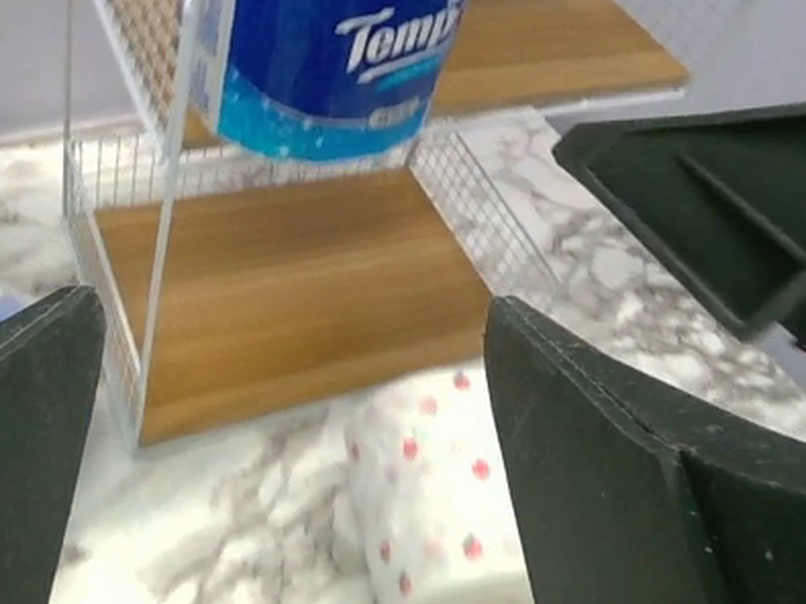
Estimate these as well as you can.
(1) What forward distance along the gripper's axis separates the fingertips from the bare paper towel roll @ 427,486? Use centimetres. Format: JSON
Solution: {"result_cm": 7.3}
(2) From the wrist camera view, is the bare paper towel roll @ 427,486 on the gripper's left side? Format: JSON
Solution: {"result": false}
